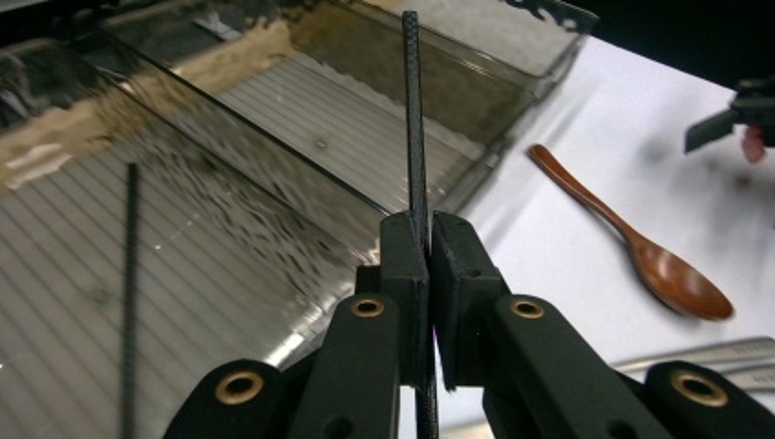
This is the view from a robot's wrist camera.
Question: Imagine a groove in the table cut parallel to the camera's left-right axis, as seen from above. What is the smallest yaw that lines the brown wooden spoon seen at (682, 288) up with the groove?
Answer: approximately 65 deg

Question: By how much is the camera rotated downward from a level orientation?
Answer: approximately 51 deg

